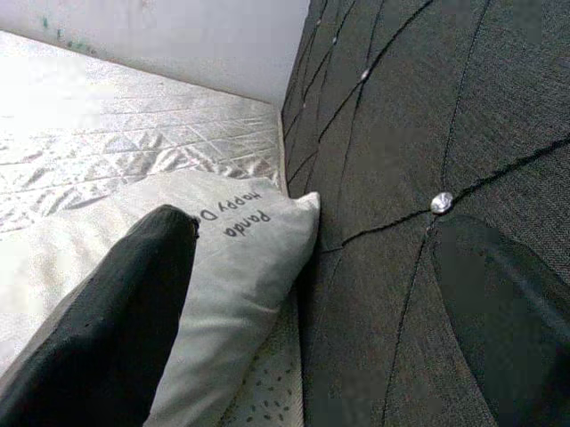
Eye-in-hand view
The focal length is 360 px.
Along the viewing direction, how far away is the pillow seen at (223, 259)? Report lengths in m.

0.402 m

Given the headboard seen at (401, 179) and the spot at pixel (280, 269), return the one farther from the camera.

the spot at pixel (280, 269)

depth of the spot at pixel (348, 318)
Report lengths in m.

0.383 m

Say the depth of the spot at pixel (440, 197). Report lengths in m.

0.276 m

